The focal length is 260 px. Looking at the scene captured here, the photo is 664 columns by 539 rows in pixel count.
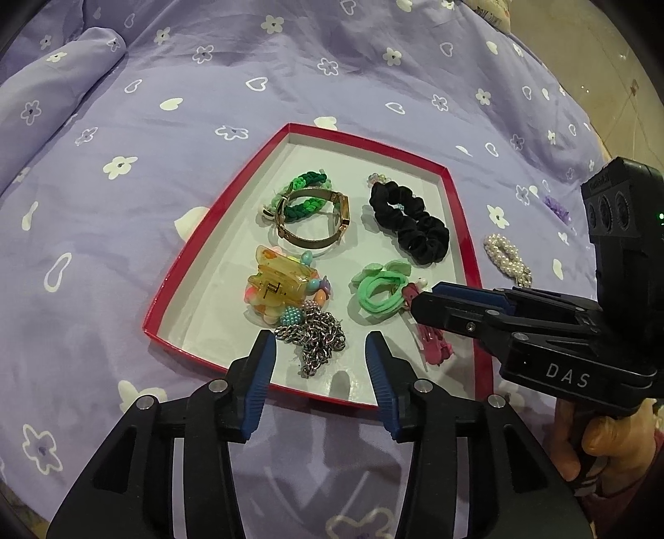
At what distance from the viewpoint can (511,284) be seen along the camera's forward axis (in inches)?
8.83

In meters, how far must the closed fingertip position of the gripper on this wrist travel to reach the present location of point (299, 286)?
0.04

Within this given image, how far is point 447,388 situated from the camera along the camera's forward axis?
0.479ft

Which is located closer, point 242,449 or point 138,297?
point 242,449

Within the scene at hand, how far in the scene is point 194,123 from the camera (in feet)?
0.86

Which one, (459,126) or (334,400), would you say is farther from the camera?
(459,126)

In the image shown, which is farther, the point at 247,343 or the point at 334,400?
the point at 247,343

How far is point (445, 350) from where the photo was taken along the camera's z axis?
15.3 centimetres

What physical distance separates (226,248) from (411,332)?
14.9cm

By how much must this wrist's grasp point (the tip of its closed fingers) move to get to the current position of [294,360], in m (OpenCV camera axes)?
(-0.015, 0.018, 0.016)

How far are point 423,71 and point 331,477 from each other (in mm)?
634

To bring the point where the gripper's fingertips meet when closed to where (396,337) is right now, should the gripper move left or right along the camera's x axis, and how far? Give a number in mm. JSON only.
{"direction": "right", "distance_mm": 53}

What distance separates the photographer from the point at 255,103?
1.024 ft

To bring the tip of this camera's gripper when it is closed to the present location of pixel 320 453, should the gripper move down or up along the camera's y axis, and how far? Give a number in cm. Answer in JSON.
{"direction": "down", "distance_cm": 6.0}

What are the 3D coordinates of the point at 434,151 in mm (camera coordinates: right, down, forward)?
(178, -188, 338)

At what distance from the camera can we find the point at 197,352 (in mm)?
138

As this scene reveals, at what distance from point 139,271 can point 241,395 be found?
13.7 cm

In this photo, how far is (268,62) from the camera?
32.7 centimetres

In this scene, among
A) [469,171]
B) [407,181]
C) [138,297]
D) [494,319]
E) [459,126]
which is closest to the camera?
[494,319]

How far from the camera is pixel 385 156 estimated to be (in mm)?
290

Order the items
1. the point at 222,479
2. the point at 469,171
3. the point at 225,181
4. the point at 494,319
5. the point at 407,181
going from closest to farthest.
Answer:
the point at 222,479, the point at 494,319, the point at 225,181, the point at 407,181, the point at 469,171

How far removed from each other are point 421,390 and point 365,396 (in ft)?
0.25

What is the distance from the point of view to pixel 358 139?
28.3 cm

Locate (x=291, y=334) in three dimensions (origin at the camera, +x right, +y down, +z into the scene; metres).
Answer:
(-0.017, 0.038, 0.150)

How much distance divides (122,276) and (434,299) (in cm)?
20.5

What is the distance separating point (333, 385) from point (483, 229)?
26.3 centimetres

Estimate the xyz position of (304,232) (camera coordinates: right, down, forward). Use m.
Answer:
(-0.013, -0.033, 0.209)
